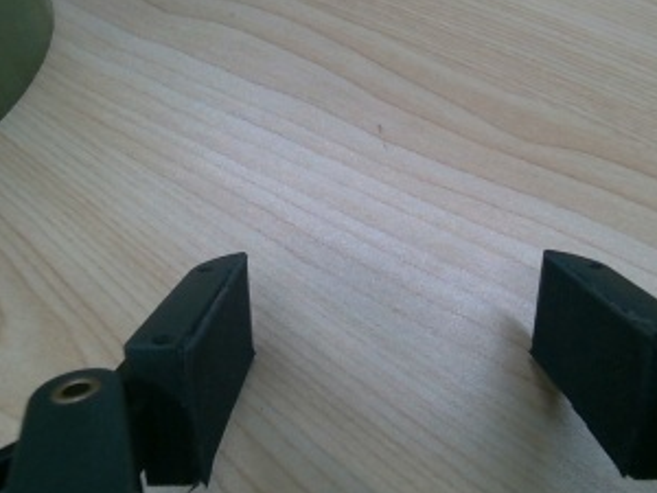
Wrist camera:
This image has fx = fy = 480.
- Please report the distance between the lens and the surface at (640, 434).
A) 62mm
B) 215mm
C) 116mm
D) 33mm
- A) 62mm
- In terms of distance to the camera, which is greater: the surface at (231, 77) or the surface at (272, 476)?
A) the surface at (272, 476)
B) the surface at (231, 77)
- B) the surface at (231, 77)
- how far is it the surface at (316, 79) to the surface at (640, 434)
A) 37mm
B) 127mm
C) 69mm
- B) 127mm
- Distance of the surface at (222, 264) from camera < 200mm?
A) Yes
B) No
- A) Yes
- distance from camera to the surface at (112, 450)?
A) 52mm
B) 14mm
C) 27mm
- A) 52mm
